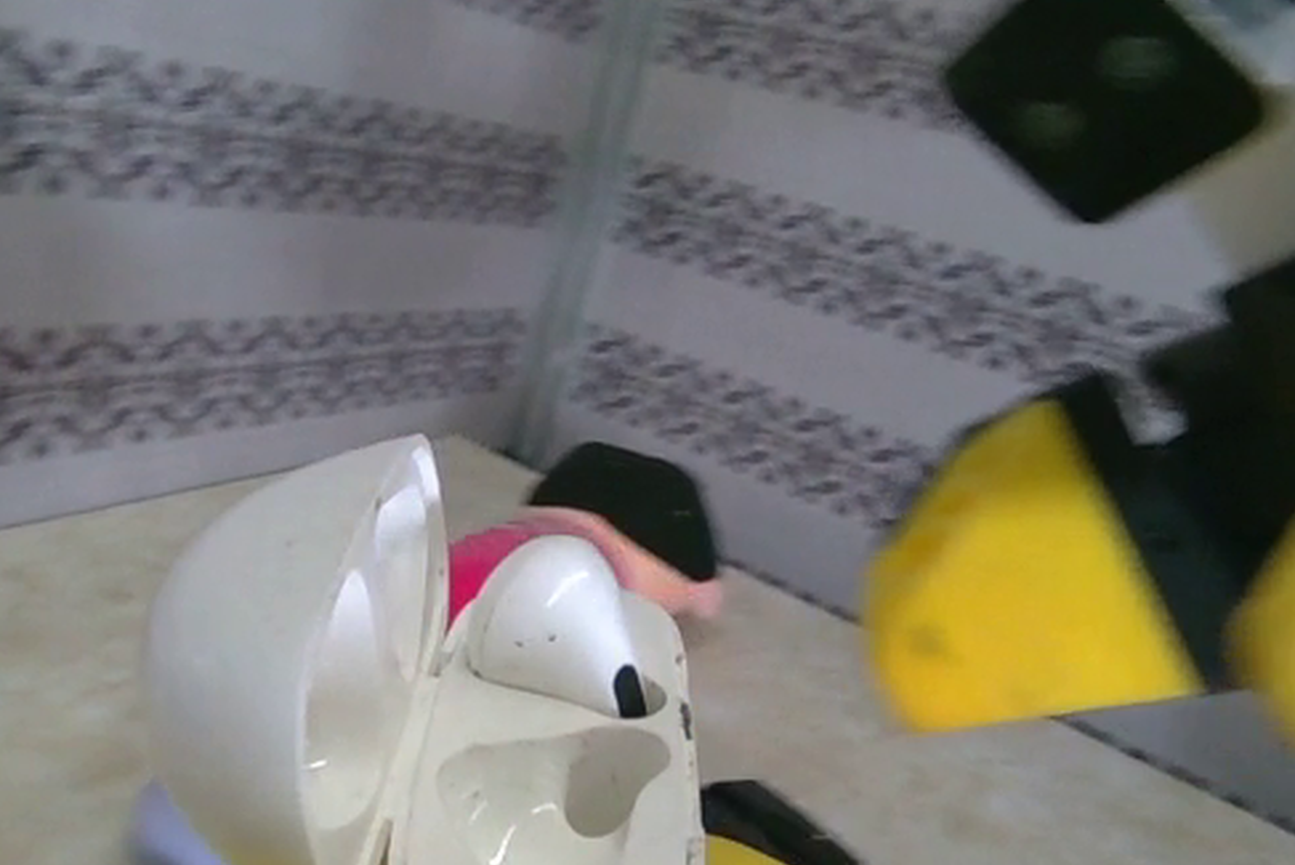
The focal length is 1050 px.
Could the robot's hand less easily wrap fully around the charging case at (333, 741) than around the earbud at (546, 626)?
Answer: Yes
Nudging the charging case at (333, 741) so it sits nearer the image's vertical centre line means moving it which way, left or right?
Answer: Right
